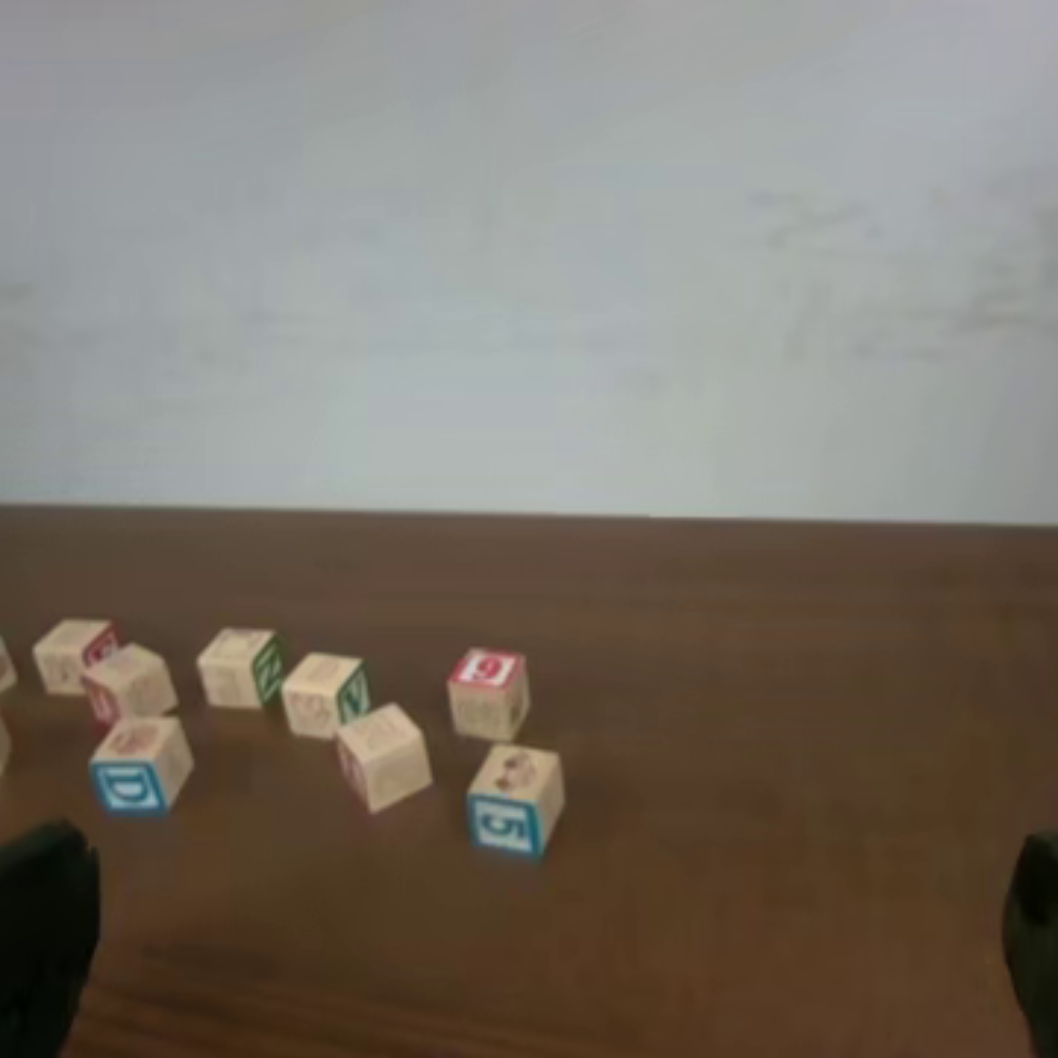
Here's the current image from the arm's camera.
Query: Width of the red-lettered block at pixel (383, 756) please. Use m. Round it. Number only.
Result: 0.04
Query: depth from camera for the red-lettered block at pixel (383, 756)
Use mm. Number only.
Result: 412
